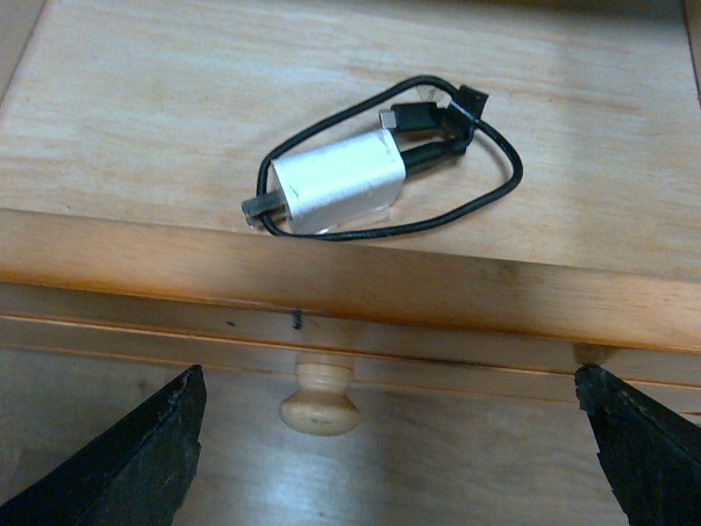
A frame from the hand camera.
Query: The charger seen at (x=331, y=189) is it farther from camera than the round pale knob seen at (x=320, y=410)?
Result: yes
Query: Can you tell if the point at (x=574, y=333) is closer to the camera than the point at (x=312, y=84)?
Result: yes
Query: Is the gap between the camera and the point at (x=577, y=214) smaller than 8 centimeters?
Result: no
